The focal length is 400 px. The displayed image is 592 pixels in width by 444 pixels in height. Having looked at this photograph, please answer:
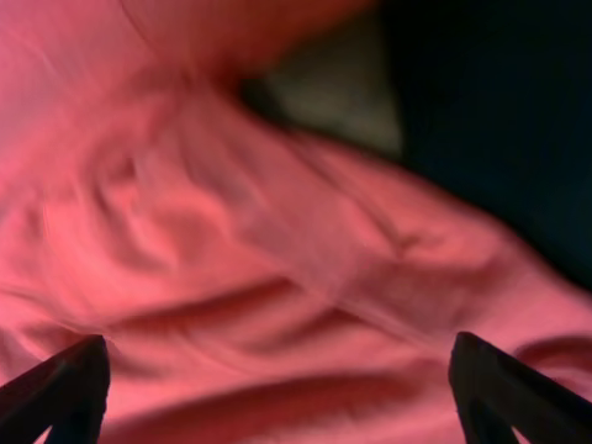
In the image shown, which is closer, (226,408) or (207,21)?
(207,21)

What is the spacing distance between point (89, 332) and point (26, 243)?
0.054 meters

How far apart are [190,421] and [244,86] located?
16.7cm

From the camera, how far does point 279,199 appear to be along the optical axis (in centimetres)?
18.0

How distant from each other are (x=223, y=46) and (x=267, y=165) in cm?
5.4

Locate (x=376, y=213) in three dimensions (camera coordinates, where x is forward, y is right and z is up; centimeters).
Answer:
(17.5, 3.5, 0.4)

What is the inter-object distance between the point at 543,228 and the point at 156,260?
6.78 inches

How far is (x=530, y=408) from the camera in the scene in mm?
69

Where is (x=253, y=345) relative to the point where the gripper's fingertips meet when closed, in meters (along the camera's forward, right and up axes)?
(0.100, -0.016, -0.026)

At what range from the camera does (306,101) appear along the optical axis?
0.560ft

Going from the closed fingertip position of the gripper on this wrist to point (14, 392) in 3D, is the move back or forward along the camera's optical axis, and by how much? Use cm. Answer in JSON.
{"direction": "back", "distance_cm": 3.1}

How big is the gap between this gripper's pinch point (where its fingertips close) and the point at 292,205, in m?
0.095

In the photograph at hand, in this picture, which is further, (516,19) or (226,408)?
(226,408)

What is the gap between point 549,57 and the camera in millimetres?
157

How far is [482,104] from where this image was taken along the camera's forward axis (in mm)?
163

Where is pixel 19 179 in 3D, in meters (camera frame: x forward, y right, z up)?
(0.185, -0.134, 0.021)

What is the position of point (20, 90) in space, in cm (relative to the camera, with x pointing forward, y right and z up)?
(17.7, -12.7, 6.1)

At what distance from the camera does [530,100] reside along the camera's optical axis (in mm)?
161

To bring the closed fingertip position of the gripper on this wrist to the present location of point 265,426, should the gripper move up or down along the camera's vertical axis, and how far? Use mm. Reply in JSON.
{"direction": "down", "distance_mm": 66}

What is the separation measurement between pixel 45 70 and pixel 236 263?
124 millimetres

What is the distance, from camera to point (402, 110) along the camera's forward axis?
6.59 inches

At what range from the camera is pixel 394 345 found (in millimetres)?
184

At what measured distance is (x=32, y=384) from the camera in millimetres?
67
